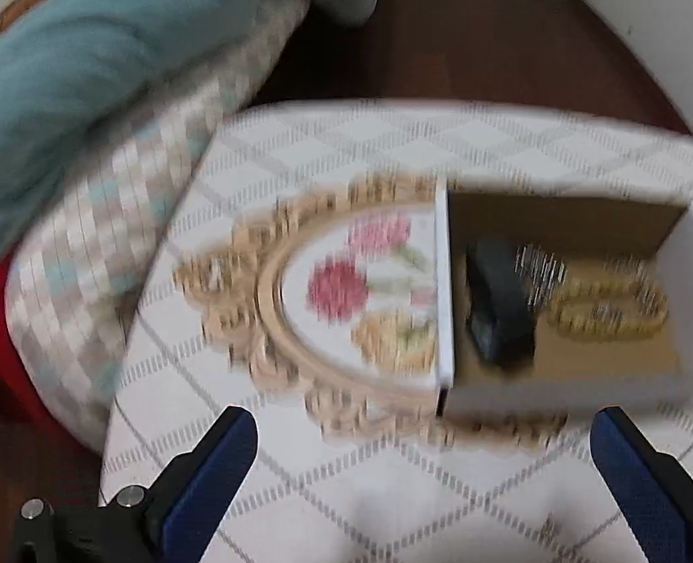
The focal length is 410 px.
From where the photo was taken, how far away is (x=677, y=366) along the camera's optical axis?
0.208 metres

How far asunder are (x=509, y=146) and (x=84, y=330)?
0.406 m

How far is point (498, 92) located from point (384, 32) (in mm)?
586

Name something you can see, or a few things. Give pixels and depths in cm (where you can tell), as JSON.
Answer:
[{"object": "teal duvet", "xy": [85, 58]}, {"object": "table", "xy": [547, 530], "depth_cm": 18.0}, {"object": "wooden bead bracelet", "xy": [607, 307]}]

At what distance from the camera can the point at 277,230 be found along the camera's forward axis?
318mm

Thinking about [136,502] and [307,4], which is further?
[307,4]

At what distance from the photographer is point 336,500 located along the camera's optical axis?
0.690 feet

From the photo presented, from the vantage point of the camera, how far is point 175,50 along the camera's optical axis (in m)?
0.392

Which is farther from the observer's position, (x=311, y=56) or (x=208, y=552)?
(x=311, y=56)

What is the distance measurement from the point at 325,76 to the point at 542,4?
4.190 ft

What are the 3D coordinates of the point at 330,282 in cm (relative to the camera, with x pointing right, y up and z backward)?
(-1.1, -0.1, -28.6)

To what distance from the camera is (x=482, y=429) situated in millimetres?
219

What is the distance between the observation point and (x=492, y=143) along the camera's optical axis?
0.341 m

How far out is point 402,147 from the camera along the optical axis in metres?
0.351

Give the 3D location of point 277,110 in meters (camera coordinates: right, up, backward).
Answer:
(-0.079, 0.182, -0.409)

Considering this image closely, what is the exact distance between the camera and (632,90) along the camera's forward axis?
1.088m

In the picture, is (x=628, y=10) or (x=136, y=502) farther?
(x=628, y=10)
